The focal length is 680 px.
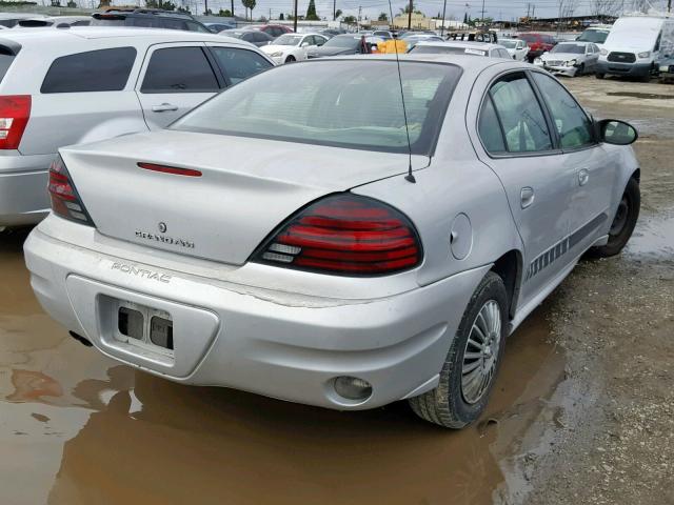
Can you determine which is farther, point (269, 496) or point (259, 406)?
point (259, 406)

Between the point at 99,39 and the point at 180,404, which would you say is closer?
the point at 180,404

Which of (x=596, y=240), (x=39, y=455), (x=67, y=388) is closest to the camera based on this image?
(x=39, y=455)

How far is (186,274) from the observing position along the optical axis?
2301 millimetres

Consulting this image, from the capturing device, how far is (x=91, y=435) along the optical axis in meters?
2.73

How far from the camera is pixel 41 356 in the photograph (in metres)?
3.38

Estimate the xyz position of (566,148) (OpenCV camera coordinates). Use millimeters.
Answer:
(1241, -562, 3656)

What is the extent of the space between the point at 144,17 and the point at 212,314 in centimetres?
1207

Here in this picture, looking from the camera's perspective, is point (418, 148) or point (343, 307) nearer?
point (343, 307)

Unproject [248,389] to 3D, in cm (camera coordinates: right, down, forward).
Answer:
(-31, 48, 234)

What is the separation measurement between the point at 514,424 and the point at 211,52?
4242 millimetres

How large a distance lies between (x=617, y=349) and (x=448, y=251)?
5.77ft

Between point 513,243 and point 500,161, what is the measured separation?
0.37 meters

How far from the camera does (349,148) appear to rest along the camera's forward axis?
8.83 ft

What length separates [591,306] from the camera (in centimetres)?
423

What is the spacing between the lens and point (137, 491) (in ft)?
7.95

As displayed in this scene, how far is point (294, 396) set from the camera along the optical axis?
2277 mm

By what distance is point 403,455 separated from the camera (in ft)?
8.84

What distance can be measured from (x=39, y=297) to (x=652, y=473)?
2507mm

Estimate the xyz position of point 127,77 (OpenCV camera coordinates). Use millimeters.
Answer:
(-1571, -1318, 5074)

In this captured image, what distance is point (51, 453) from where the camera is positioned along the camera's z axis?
2613mm

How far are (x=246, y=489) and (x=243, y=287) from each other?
78 cm

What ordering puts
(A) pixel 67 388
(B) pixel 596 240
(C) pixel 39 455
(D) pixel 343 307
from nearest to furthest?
(D) pixel 343 307 → (C) pixel 39 455 → (A) pixel 67 388 → (B) pixel 596 240
